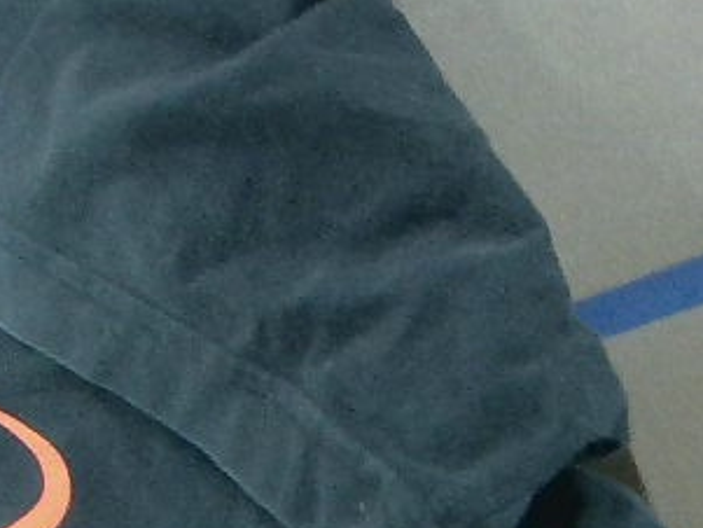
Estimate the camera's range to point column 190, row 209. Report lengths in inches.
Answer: approximately 9.8 in
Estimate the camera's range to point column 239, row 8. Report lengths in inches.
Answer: approximately 10.0 in
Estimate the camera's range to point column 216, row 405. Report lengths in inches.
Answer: approximately 9.6 in
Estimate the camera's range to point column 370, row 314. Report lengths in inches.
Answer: approximately 8.5 in
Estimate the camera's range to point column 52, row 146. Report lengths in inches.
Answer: approximately 10.7 in
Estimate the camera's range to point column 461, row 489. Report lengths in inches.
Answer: approximately 7.3 in
